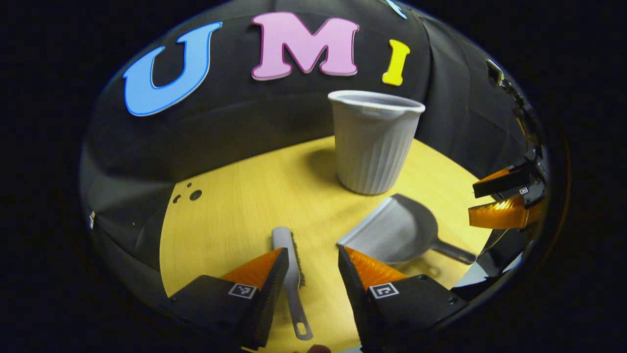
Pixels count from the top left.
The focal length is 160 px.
Depth reading at the surface at (374, 167)? Measure in cm. A rough figure will do.
Answer: 31
Which of the surface at (239, 120) and the surface at (243, 275) is at the greater distance from the camera?
Answer: surface at (239, 120)
Camera-to-surface at (299, 176) range? Measure in cm. A rough figure will do.
Answer: 46
Estimate the distance from the camera to the surface at (208, 116). Measure in cm. A rough figure will do.
Answer: 34
Please tell me whether the surface at (352, 208) or the surface at (316, 171) is farther from the camera.
Answer: surface at (316, 171)
